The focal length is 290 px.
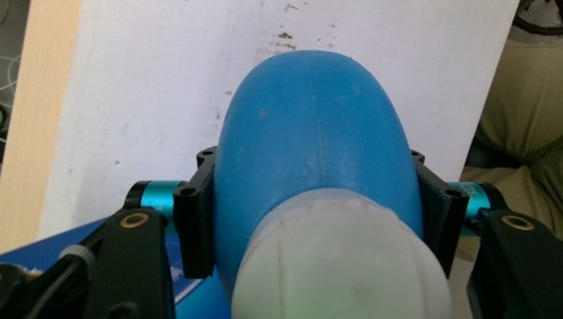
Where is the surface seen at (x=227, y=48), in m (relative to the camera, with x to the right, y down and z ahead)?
(-0.065, -0.134, 0.347)

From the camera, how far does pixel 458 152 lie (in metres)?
0.327

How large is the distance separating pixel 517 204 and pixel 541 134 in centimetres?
11.3

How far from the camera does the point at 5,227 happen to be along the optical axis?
41.9cm

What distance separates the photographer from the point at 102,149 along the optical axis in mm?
375

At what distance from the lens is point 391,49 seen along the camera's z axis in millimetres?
327

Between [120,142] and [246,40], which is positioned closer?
[246,40]

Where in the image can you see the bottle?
(312, 165)

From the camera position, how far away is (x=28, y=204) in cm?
41.0

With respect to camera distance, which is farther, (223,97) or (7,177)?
(7,177)

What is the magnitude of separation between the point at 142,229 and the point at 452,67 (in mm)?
358

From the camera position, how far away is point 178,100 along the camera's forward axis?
14.12 inches

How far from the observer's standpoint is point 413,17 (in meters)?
0.322

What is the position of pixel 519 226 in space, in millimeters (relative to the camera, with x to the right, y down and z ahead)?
(59, 17, 71)

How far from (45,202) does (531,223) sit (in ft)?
1.642

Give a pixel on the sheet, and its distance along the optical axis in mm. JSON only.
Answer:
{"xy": [166, 80], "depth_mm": 358}

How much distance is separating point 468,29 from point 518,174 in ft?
0.935

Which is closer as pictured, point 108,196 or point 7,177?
point 108,196

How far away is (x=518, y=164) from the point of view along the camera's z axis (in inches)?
19.81
